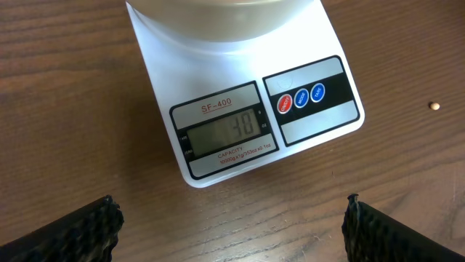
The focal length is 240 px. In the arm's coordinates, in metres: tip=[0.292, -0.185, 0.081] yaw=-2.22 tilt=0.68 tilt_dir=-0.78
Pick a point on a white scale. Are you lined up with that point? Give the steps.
White scale: at (257, 95)
Where the gripper would land if it went straight down: (220, 199)
Offset right in the image ≈ 0.024 m
Offset up in the image ≈ 0.076 m
Image right, in the arm's axes = (cos(yaw), sin(yaw)) = (cos(-2.22), sin(-2.22)) = (-0.605, -0.797)
Image up, in the arm's axes = (-sin(yaw), cos(yaw)) = (0.797, -0.605)
Move = offset right × image right + offset up × image up = 0.024 × (-0.605, -0.797) + 0.076 × (0.797, -0.605) = (0.046, -0.065) m
Target = tip + move = (0.292, -0.185) + (0.046, -0.065) = (0.338, -0.250) m
Length of the move = √(0.046² + (-0.065)²) = 0.080 m
Lined up (within 0.02 m)? 0.080 ≥ 0.02, so no
